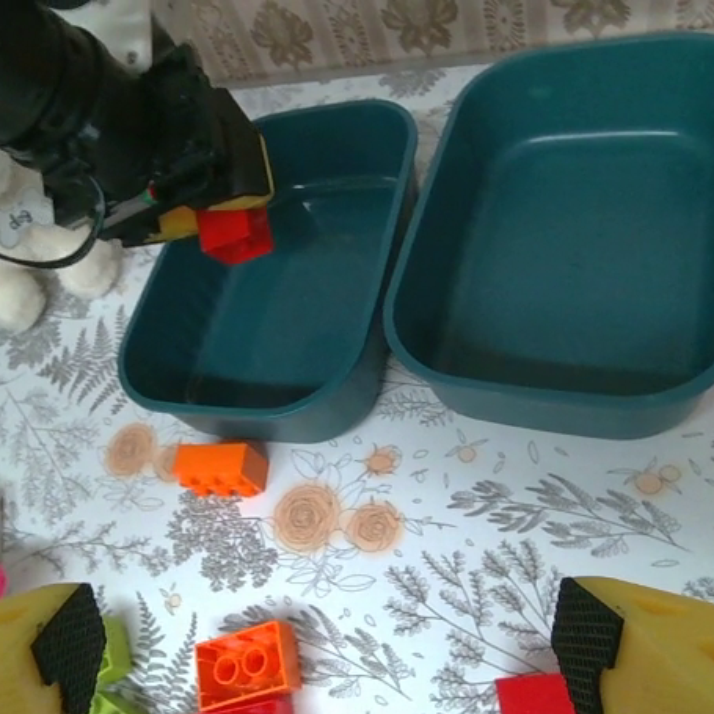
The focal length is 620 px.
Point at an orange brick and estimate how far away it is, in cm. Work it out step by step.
Position in the image: (228, 469)
Edge pixels: (173, 469), (267, 469)
Span in the image = 267 − 173 = 94 px
True span ≈ 5.6 cm
Depth = focal length × true span ÷ span in the image = 620 × 5.6 ÷ 94 = 36.9 cm
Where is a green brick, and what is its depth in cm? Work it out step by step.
Position in the image: (116, 663)
Edge pixels: (114, 681), (120, 620)
Span in the image = √((120 − 114)² + (681 − 620)²) = 61 px
True span ≈ 3.3 cm
Depth = focal length × true span ÷ span in the image = 620 × 3.3 ÷ 61 = 33.5 cm
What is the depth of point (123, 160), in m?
0.263
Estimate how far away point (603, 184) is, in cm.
38.9
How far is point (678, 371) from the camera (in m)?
0.314
